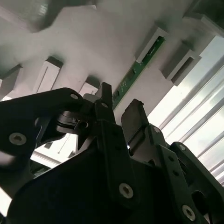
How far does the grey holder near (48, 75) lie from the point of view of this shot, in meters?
0.199 m
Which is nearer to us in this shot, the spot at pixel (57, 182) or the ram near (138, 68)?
The spot at pixel (57, 182)
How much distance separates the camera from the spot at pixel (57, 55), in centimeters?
19.7 cm
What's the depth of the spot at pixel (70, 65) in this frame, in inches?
8.0 in
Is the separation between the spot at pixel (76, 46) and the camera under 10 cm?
No
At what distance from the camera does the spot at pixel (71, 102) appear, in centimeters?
10.7 cm
